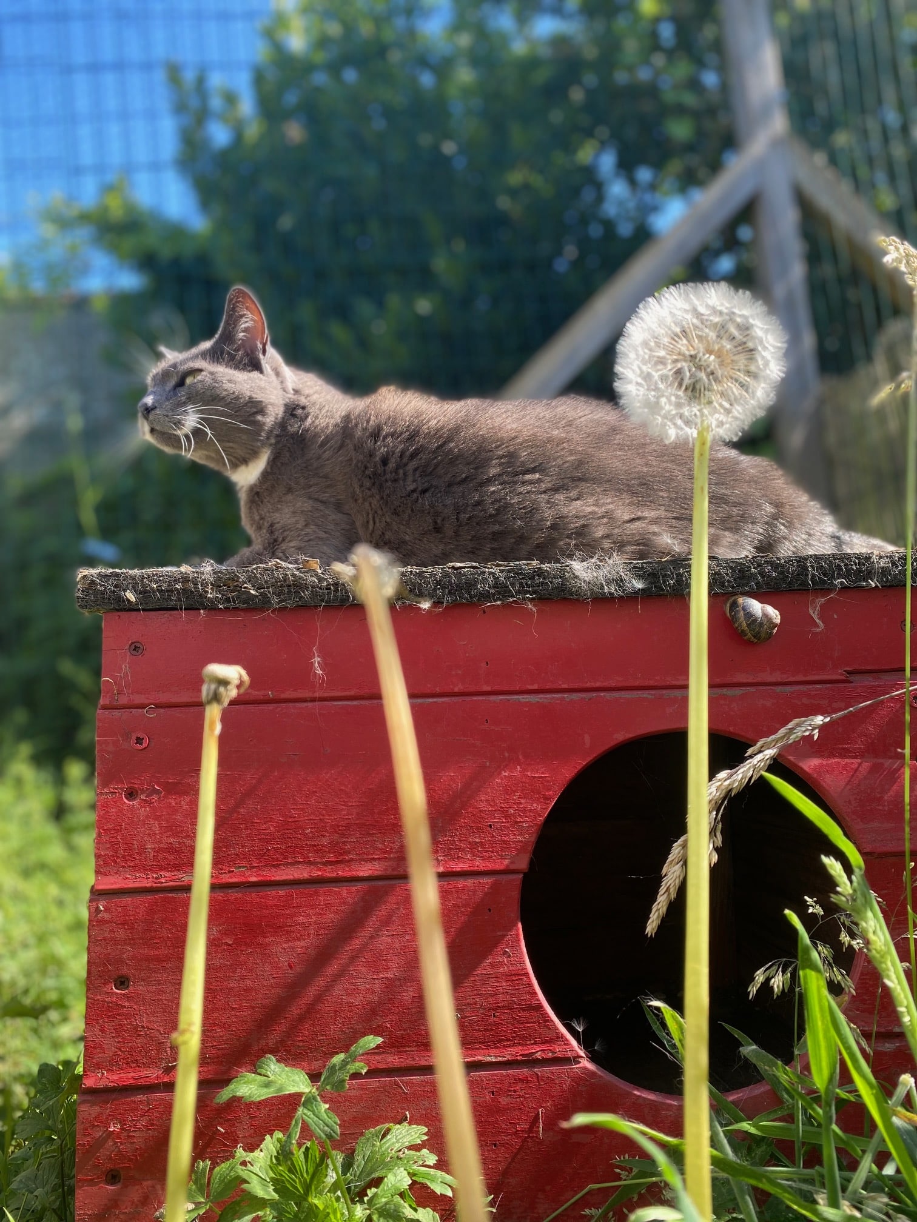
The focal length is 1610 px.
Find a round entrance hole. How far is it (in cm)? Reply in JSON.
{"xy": [621, 893], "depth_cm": 93.7}
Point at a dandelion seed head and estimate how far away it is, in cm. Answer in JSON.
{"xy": [700, 362], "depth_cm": 51.8}
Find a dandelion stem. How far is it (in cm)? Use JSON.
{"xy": [696, 862], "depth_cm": 47.7}
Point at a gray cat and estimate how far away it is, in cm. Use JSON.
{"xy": [450, 471], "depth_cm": 76.6}
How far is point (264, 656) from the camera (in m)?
0.658
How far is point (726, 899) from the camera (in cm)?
90.5
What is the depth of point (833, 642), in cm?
67.7
